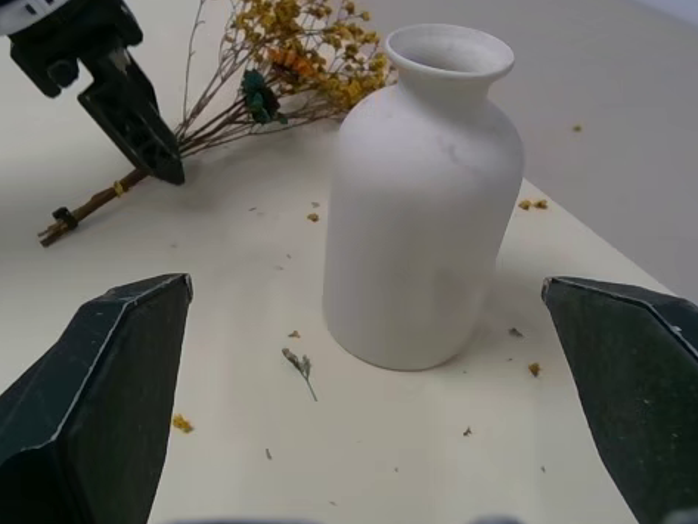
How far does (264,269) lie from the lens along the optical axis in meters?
0.308

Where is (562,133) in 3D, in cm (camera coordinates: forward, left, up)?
(45.1, -16.4, 9.9)

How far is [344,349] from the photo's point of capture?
27.4cm

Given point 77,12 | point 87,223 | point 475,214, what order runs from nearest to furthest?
point 475,214
point 77,12
point 87,223

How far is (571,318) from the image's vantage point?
0.097 meters

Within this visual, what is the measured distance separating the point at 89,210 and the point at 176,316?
0.252 meters

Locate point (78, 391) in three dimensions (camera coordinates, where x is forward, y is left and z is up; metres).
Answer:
(0.062, 0.029, -0.014)

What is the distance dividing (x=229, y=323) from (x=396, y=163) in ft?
0.396

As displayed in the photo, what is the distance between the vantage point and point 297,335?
10.90 inches

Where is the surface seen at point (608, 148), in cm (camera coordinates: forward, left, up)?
(43.9, -19.4, 8.5)

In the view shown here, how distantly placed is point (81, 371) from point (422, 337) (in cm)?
19.9

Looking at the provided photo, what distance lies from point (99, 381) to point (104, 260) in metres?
0.257

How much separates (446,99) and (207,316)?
0.152 metres

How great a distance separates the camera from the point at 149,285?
8.9cm

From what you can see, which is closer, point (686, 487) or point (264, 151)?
point (686, 487)

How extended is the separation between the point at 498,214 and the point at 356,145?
0.195 ft

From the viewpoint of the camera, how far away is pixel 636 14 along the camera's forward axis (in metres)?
0.683

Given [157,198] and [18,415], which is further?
[157,198]

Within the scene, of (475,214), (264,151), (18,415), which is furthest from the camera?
(264,151)

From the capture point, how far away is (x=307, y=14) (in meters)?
0.418

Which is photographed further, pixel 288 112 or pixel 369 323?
pixel 288 112

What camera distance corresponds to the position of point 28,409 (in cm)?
6.0

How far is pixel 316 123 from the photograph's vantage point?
42.5 cm
